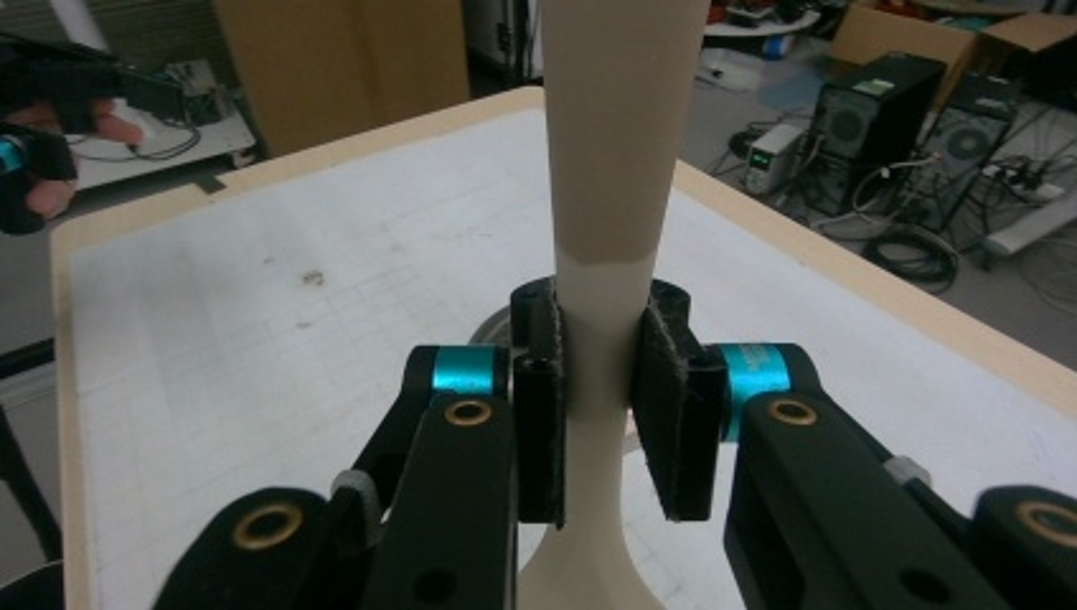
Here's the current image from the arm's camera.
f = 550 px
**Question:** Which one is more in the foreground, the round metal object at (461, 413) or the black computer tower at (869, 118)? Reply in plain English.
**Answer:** That's the round metal object.

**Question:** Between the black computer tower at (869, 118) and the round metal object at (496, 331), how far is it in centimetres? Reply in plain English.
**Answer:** The distance is about 148.9 centimetres.

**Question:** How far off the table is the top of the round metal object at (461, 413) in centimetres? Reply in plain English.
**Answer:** It reaches 22.3 centimetres.

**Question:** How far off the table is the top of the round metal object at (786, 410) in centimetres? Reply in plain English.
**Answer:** It reaches 22.2 centimetres.

